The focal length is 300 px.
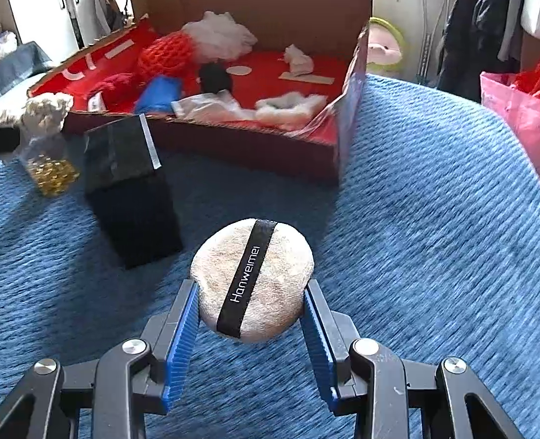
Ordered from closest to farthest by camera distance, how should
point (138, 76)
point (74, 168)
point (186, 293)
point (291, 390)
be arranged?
point (186, 293), point (291, 390), point (74, 168), point (138, 76)

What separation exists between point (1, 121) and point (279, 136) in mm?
185

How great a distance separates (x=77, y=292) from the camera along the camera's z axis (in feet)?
0.529

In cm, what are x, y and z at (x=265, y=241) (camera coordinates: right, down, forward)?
(-0.2, 0.9, 12.9)

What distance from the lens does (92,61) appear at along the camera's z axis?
0.336 metres

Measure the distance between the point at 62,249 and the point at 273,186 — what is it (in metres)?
0.161

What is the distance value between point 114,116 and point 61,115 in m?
0.068

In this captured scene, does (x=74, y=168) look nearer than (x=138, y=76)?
Yes

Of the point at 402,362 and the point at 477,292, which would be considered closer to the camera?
the point at 402,362

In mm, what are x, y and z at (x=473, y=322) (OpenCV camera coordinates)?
(118, 59, 140)

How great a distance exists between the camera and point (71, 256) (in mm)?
179

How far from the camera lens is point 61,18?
1.169 metres

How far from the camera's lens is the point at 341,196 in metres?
0.207

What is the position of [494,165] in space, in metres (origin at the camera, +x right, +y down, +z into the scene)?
(0.212, -0.048, 0.227)

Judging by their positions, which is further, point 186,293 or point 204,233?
point 204,233

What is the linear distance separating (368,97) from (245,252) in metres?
0.258

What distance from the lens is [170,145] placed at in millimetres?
231

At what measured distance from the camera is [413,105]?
299 mm

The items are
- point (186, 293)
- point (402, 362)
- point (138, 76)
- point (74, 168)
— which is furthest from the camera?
point (138, 76)

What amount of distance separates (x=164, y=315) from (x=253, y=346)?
0.216ft

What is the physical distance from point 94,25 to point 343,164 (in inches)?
79.38

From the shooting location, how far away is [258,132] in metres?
0.187

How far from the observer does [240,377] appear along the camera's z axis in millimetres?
132
